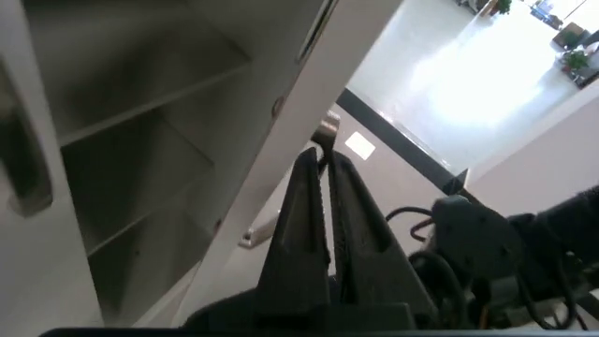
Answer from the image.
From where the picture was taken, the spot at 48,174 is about 0.145 m away.
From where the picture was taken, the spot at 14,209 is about 0.142 m away.
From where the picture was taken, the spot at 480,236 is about 0.227 m away.
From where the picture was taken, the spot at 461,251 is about 0.230 m away.
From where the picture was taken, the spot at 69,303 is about 0.241 m away.
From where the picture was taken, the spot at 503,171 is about 1.333 m away.
